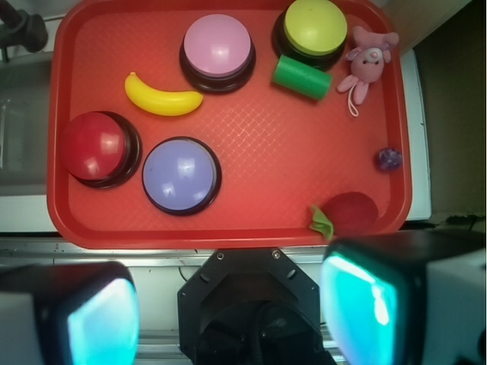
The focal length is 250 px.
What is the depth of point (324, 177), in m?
0.289
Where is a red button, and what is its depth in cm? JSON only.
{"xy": [96, 147], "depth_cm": 25.0}
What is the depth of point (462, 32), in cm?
23.1
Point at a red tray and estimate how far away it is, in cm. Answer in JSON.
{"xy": [259, 137], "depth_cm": 28.9}
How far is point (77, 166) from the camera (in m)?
0.249
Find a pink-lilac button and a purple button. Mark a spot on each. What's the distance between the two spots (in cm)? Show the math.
Pink-lilac button: pixel (218, 46), depth ≈ 26.1 cm
Purple button: pixel (181, 173), depth ≈ 24.7 cm
Gap in the image plane ≈ 14.0 cm
Depth gap = 26.1 - 24.7 = 1.4 cm
Distance = sqrt(gap in the image plane^2 + depth gap^2) = sqrt(14.0^2 + 1.4^2) = 14.1 cm
